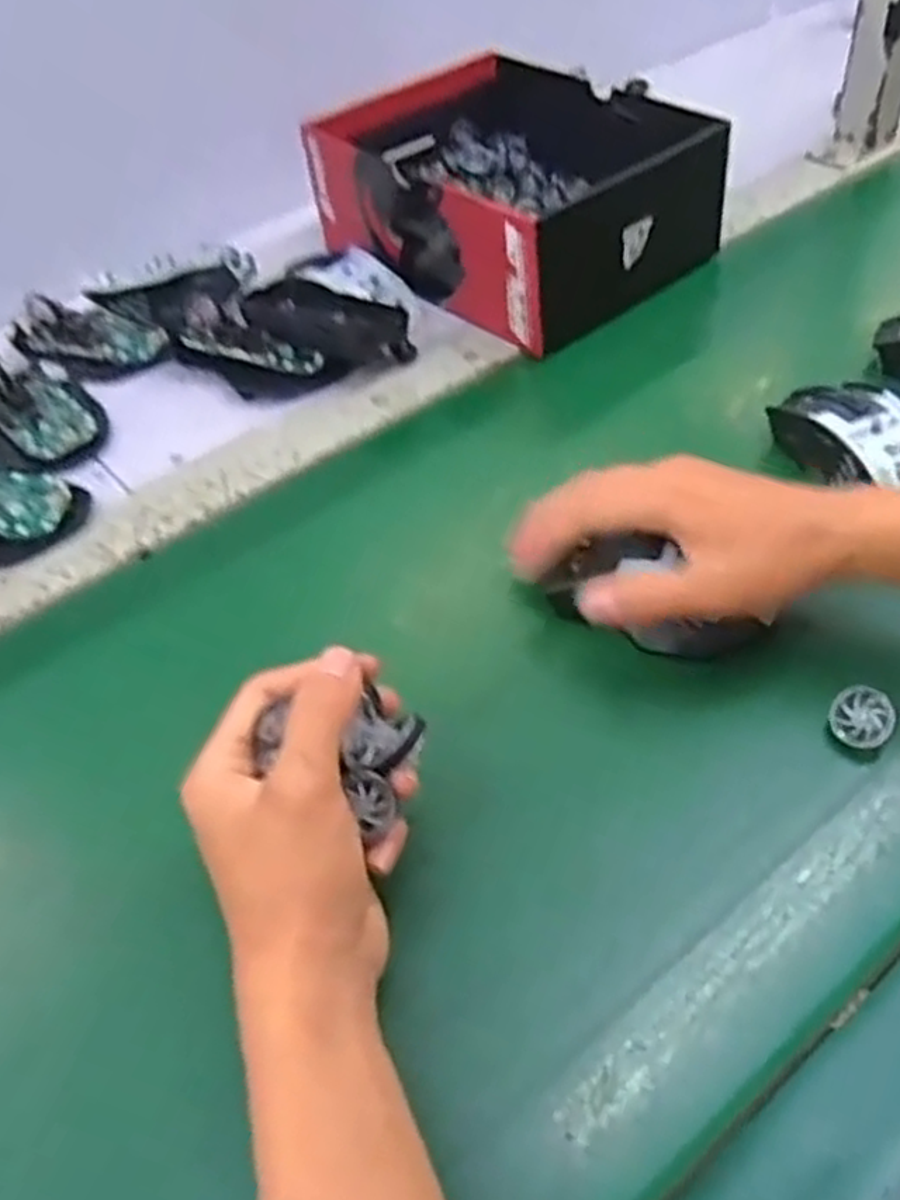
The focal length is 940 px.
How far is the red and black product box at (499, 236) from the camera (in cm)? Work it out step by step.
Endpoints: (309, 182), (726, 182)
Actual size: about 30.0 cm
Size in the image = 726 - 309 = 417 px
Distance = focal length * actual size / size in the image = 940 * 30.0 / 417 = 67.6 cm
